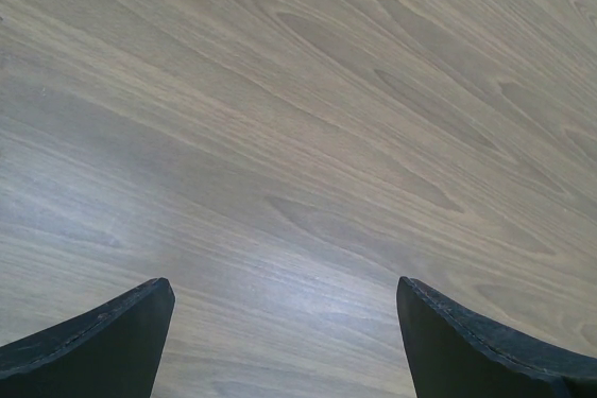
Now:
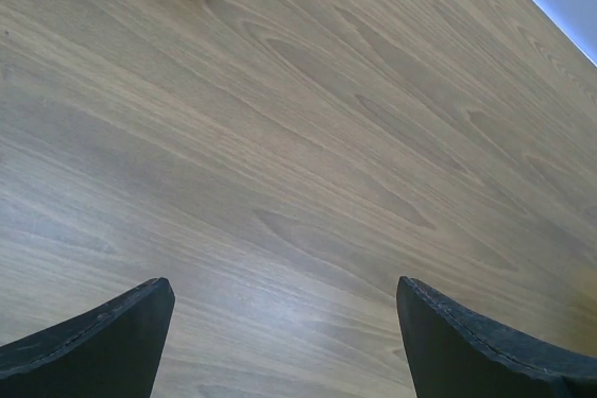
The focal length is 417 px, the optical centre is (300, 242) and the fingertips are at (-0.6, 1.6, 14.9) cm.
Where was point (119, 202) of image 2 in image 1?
[125, 193]
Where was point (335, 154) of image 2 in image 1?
[353, 134]
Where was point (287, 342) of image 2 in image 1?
[304, 335]
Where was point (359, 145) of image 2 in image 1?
[379, 124]
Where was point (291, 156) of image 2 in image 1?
[305, 138]
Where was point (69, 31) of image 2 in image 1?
[66, 14]
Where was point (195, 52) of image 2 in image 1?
[200, 31]
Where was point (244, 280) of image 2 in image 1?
[258, 271]
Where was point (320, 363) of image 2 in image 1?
[339, 356]
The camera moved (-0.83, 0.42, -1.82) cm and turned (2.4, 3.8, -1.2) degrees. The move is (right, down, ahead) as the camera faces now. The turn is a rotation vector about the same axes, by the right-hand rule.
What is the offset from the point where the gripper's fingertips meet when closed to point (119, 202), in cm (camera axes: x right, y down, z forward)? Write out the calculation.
In image 1: (125, 193)
Lens distortion: small
Corrected for the turn = (125, 193) rotated by (-2.4, -3.8, 1.2) degrees = (93, 205)
Parallax in x = 93 − 119 = -26 px
Pixels from centre = 93 − 300 = -207 px
Depth = (focal length × move right − pixels from centre × move ahead) / parallax = (417 × (-0.83) − (-207) × (-1.82)) / (-26) = (-346.11 − 376.74) / (-26) = -722.85 / (-26) = 27.8 cm
Right of the camera = (x − centre x) × depth / focal length = (119 − 300) × 27.8 / 417 = -12.1 cm
Down from the camera = (y − centre y) × depth / focal length = (202 − 242) × 27.8 / 417 = -2.7 cm
Offset = (right, down, depth) − fingertips = (-12.1, -2.7, 27.8) − (-0.6, 1.6, 14.9) = (-11.5, -4.3, 12.9) cm
Is that point where the fingertips would close? no
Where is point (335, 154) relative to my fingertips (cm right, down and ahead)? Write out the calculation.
In image 1: (353, 134)
Lens distortion: small
Corrected for the turn = (353, 134) rotated by (-2.4, -3.8, 1.2) degrees = (327, 154)
Parallax in x = 327 − 335 = -8 px, too small to triangulate
Depth ≈ 36.8 cm
Right of the camera = (x − centre x) × depth / focal length = (335 − 300) × 36.8 / 417 = 3.1 cm
Down from the camera = (y − centre y) × depth / focal length = (154 − 242) × 36.8 / 417 = -7.8 cm
Offset = (right, down, depth) − fingertips = (3.1, -7.8, 36.8) − (-0.6, 1.6, 14.9) = (3.7, -9.4, 21.9) cm
Is that point where the fingertips would close? no
